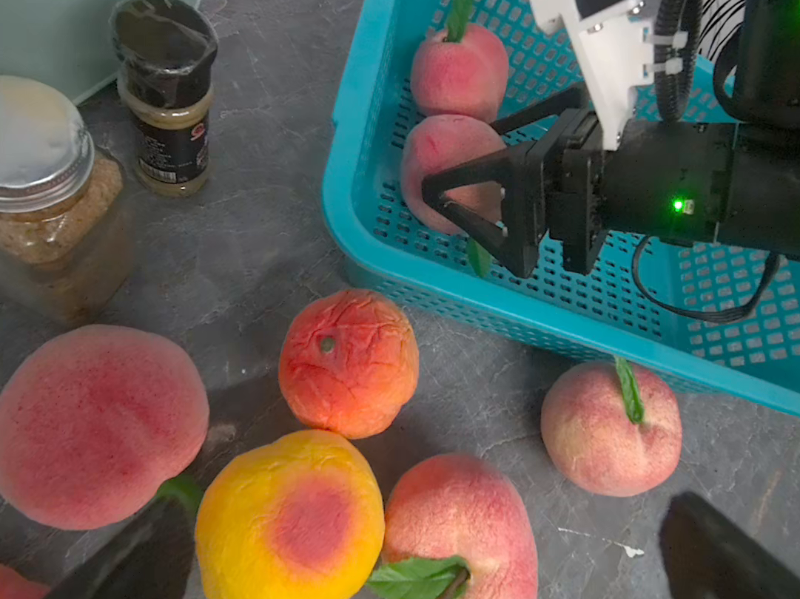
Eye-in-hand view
(1) After rotating the image 180 degrees, does the pink peach appear to the left of the dark spice bottle at [167, 92]?
Solution: yes
(2) If a sheet slid horizontally across the camera's lens and covered the pink peach before the dark spice bottle at [167, 92], which side did it come in from, left or right?
Solution: right
